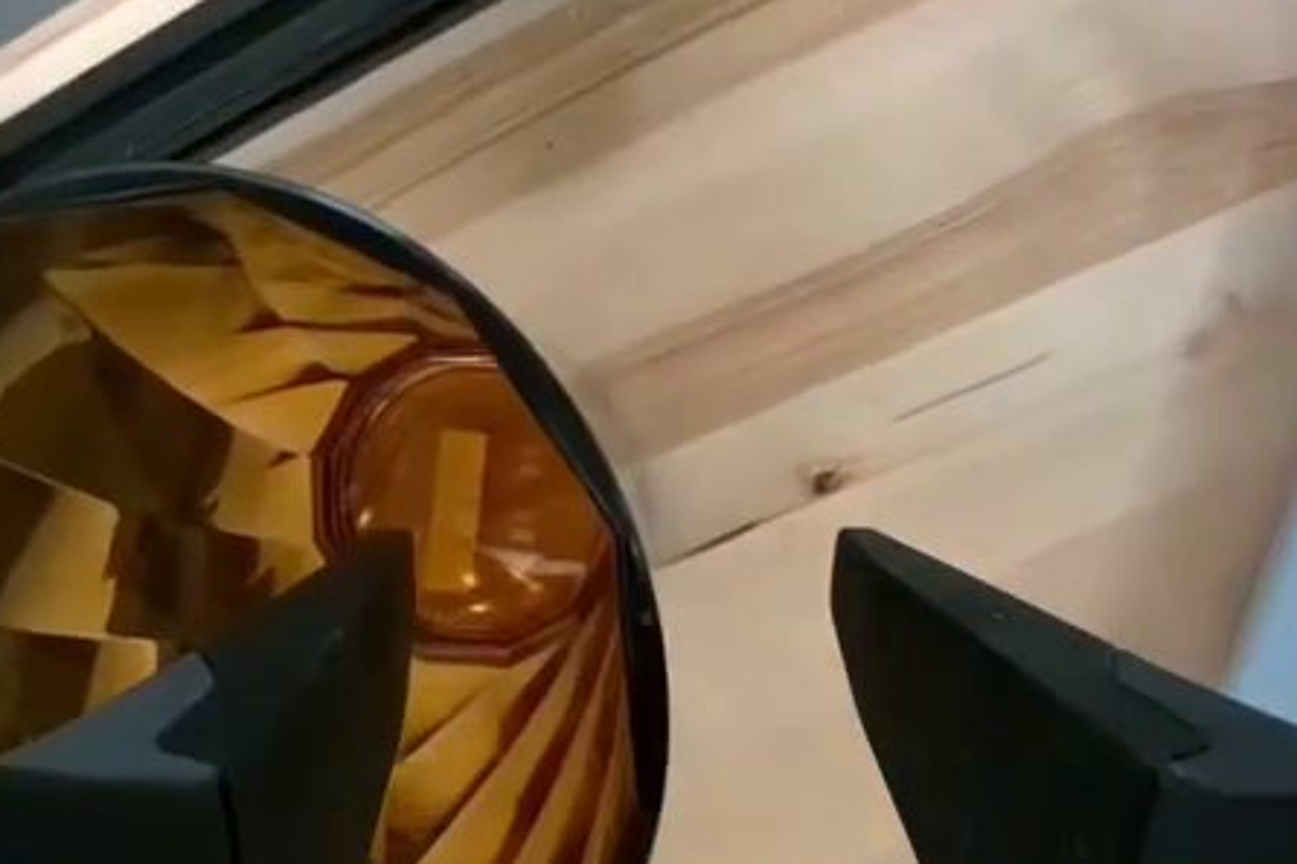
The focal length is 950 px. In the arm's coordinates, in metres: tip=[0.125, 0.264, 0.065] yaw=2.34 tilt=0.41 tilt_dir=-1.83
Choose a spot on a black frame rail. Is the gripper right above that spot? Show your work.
Black frame rail: pixel (196, 56)
Going straight down, the gripper lands at: (687, 508)
Offset right in the image ≈ -0.093 m
Offset up in the image ≈ 0.088 m
Image right, in the arm's axes = (cos(yaw), sin(yaw)) = (cos(2.34), sin(2.34)) = (-0.696, 0.718)
Image up, in the arm's axes = (-sin(yaw), cos(yaw)) = (-0.718, -0.696)
Move = offset right * image right + offset up * image up = -0.093 * (-0.696, 0.718) + 0.088 * (-0.718, -0.696) = (0.002, -0.128) m
New position = tip + move = (0.125, 0.264) + (0.002, -0.128) = (0.127, 0.136) m
Length of the move = sqrt(0.002^2 + (-0.128)^2) = 0.128 m
Lined up (within 0.02 m)? 0.128 >= 0.02, so no
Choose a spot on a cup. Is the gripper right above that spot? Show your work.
Cup: pixel (138, 551)
Going straight down, the gripper lands at: (687, 508)
Offset right in the image ≈ -0.111 m
Offset up in the image ≈ -0.010 m
Image right, in the arm's axes = (cos(yaw), sin(yaw)) = (cos(2.34), sin(2.34)) = (-0.696, 0.718)
Image up, in the arm's axes = (-sin(yaw), cos(yaw)) = (-0.718, -0.696)
Move = offset right * image right + offset up * image up = -0.111 * (-0.696, 0.718) + (-0.010) * (-0.718, -0.696) = (0.084, -0.073) m
New position = tip + move = (0.125, 0.264) + (0.084, -0.073) = (0.209, 0.191) m
Length of the move = sqrt(0.084^2 + (-0.073)^2) = 0.111 m
Lined up (within 0.02 m)? 0.111 >= 0.02, so no
